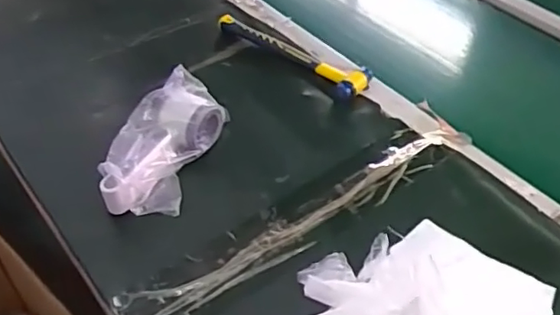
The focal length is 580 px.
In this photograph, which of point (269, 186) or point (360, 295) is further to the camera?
point (269, 186)

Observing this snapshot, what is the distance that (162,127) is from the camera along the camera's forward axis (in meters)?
0.634

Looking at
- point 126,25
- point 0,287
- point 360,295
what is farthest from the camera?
point 0,287

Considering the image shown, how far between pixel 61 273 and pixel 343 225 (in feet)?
2.329

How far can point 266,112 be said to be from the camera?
2.393 ft

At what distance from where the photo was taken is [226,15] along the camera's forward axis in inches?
33.76

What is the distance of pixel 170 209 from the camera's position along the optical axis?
620mm

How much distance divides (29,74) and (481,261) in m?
0.610

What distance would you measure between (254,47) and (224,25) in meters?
0.059

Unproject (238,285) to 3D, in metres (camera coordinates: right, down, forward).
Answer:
(-0.039, 0.121, 0.552)

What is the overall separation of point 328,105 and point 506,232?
0.271 metres

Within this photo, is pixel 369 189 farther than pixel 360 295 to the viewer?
Yes

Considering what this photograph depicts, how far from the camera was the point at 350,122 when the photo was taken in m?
0.722

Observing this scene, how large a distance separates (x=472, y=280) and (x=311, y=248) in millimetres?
162

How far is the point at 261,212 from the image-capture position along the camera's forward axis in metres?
0.621

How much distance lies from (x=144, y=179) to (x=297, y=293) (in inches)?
7.85

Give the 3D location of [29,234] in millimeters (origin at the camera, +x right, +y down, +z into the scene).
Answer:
(-479, 147, 1117)

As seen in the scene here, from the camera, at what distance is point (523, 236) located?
1.911 ft

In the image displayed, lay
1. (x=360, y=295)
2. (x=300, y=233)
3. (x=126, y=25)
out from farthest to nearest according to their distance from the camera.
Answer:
1. (x=126, y=25)
2. (x=300, y=233)
3. (x=360, y=295)

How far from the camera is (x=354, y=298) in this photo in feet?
1.542

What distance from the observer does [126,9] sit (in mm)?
898

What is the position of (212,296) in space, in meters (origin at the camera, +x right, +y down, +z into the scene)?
(-0.063, 0.129, 0.543)
